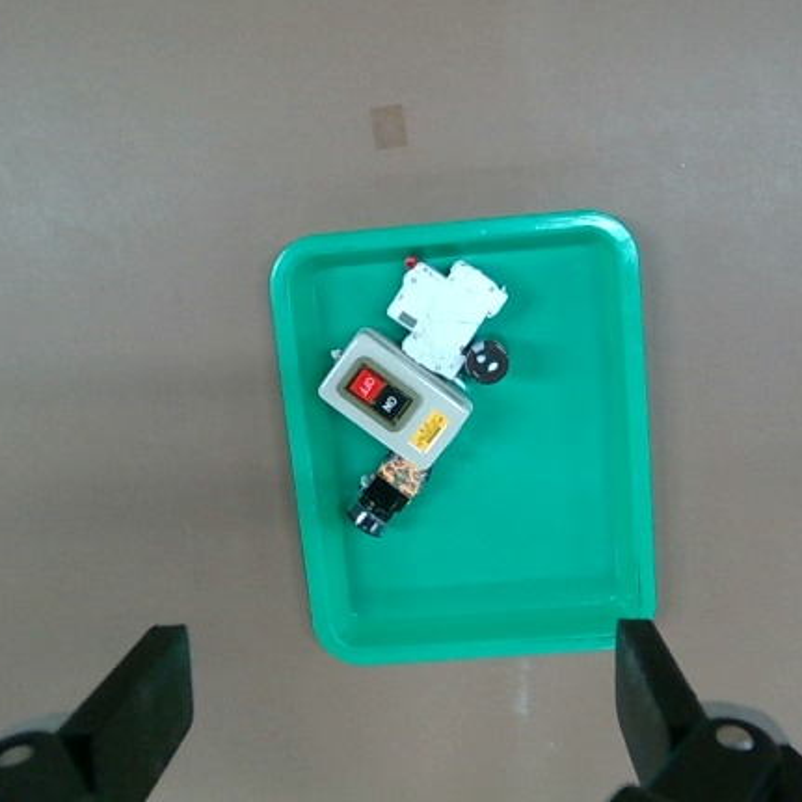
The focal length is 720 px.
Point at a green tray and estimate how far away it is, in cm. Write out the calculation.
Position in the image: (518, 555)
Edge pixels: (451, 223), (482, 655)
Span in the image = sqrt((482 - 451)**2 + (655 - 223)**2) = 433 px
Actual span ~ 33.1 cm
Distance = focal length * actual span / span in the image = 720 * 33.1 / 433 = 55.0 cm
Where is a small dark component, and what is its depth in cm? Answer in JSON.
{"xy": [486, 363], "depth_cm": 49.7}
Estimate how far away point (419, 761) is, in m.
0.607
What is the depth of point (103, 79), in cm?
52.6
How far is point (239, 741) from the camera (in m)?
0.610
